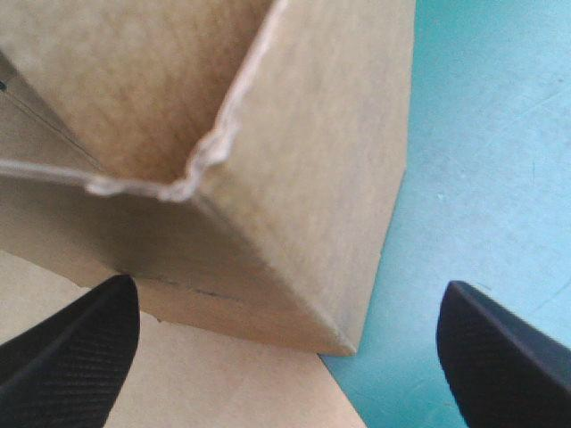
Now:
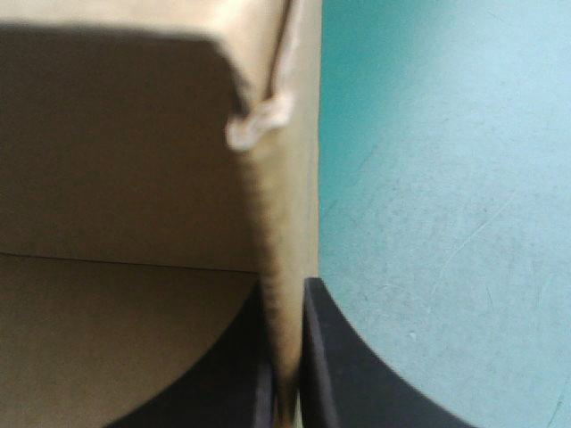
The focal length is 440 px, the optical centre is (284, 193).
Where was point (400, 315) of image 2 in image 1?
[432, 177]
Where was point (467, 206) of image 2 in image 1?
[541, 74]
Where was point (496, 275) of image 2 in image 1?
[549, 150]
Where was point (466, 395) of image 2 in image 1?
[477, 255]
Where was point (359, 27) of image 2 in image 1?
out of view
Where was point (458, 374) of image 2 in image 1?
[475, 237]
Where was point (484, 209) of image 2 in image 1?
[560, 80]
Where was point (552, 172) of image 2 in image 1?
out of view
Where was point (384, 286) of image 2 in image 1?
[424, 149]
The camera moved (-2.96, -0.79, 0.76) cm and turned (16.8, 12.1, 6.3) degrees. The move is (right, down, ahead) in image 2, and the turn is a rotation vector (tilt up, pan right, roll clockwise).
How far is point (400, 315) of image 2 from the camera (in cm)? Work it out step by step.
Same point in image 1: (432, 177)
Lens distortion: small
Corrected for the turn = (432, 177) rotated by (-16.8, -12.1, -6.3) degrees = (341, 295)
Shift in x = 341 - 400 = -59 px
Pixels from centre = 341 - 284 = 57 px
Depth = (focal length * move right - pixels from centre * move ahead) / shift = (440 * (-2.96) - 57 * 0.76) / (-59) = (-1302.4 - 43.32) / (-59) = -1345.72 / (-59) = 22.8 cm
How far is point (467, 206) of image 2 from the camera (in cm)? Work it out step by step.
Same point in image 1: (541, 74)
Lens distortion: small
Corrected for the turn = (541, 74) rotated by (-16.8, -12.1, -6.3) degrees = (415, 191)
Shift in x = 415 - 467 = -52 px
Pixels from centre = 415 - 284 = 131 px
Depth = (focal length * move right - pixels from centre * move ahead) / shift = (440 * (-2.96) - 131 * 0.76) / (-52) = (-1302.4 - 99.56) / (-52) = -1401.96 / (-52) = 27.0 cm
